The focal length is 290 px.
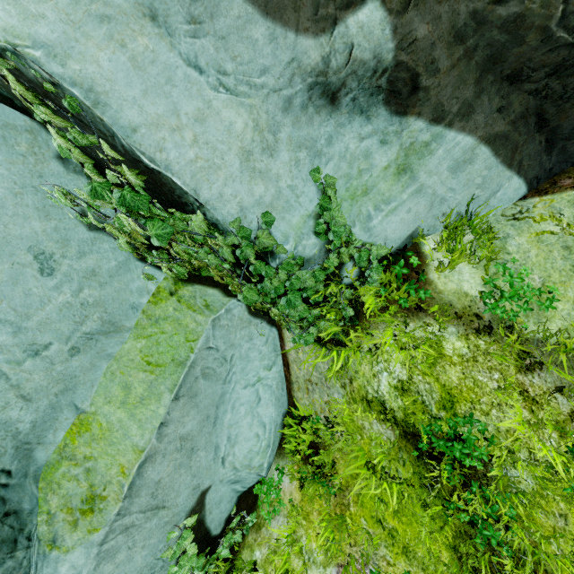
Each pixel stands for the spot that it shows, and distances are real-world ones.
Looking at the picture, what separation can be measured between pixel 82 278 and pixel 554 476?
4.46 metres

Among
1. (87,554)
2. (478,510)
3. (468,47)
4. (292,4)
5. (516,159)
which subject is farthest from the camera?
(516,159)

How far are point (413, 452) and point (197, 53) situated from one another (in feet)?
13.4

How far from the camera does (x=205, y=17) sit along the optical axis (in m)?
1.85

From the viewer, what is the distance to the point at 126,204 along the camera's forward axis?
2182 millimetres

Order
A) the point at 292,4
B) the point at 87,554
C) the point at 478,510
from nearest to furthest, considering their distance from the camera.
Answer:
the point at 292,4 → the point at 87,554 → the point at 478,510

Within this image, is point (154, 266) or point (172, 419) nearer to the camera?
point (172, 419)

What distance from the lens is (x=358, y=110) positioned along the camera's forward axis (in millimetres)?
2547

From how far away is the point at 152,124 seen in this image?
6.38 feet

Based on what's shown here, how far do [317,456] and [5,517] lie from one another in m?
2.92

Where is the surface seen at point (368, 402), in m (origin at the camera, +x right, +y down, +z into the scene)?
(0.92, 1.31, 3.26)

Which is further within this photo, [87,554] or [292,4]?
[87,554]

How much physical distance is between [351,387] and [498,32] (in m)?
3.36

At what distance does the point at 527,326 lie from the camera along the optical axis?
106 inches

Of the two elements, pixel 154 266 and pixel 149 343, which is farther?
pixel 154 266

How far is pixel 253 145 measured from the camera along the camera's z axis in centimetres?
233

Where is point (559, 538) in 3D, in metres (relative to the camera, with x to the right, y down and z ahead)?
(2.30, 2.12, 2.42)

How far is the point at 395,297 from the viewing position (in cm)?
294

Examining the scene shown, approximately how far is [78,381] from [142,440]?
33.2 inches

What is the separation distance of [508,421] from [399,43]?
3.14 m

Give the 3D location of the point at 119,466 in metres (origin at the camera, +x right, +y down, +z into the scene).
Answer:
(-1.54, 1.66, 2.65)

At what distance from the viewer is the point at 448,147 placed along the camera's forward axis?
259 centimetres

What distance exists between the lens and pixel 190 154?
83.5 inches
